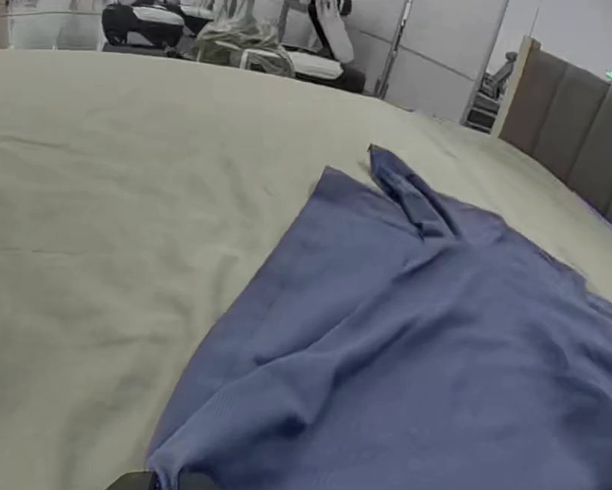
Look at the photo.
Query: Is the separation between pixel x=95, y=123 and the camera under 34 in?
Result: yes
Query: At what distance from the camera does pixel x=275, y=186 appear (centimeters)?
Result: 43.0 cm
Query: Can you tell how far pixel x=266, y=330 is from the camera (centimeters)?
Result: 23.8 cm
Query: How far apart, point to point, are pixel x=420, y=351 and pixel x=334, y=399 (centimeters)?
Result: 7.6 cm
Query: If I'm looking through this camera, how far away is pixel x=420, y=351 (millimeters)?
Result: 247 mm
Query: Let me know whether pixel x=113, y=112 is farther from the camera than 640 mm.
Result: no
